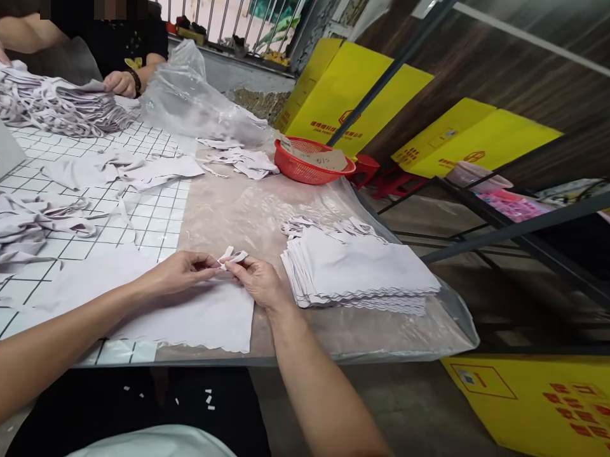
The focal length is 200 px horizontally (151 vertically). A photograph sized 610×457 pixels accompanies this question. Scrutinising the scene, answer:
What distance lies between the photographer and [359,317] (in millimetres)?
451

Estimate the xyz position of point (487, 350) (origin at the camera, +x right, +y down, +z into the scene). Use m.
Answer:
(0.893, 0.858, 1.478)

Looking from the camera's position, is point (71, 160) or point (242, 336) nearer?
point (242, 336)

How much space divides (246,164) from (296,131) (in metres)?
1.138

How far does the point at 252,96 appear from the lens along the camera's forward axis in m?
1.610

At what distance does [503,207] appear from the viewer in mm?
1521

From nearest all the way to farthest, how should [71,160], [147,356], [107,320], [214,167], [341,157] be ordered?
[107,320] < [147,356] < [71,160] < [214,167] < [341,157]

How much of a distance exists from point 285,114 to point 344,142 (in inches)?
21.27

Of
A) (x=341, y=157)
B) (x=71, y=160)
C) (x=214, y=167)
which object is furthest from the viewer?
(x=341, y=157)

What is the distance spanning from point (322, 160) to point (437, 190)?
52.11 inches

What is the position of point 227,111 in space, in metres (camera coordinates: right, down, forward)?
(-0.240, -0.501, 0.607)

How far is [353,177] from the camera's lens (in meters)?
2.525

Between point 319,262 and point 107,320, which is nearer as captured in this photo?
point 107,320

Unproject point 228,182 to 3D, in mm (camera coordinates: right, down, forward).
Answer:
(-218, -180, 552)

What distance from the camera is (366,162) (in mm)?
2402

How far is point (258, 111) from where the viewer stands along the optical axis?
5.591 feet

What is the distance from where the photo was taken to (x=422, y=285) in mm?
522

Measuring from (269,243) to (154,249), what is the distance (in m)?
0.245

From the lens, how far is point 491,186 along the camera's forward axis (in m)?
1.671

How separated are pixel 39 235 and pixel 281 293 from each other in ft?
1.348

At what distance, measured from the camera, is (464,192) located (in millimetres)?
1614

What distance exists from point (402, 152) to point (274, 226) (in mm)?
2418

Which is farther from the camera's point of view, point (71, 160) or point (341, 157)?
point (341, 157)
